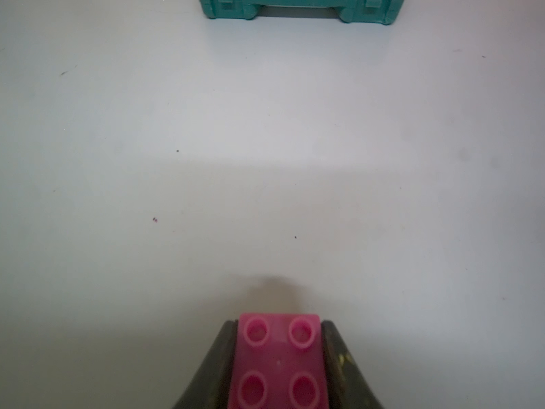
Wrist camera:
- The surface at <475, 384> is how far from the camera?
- About 103 mm.
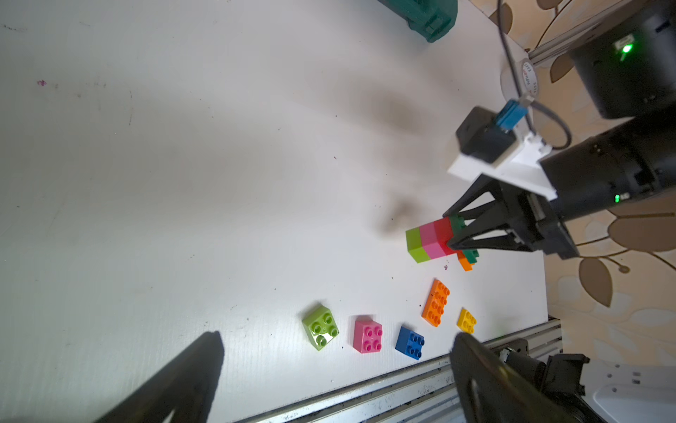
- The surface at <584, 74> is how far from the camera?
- About 186 mm.
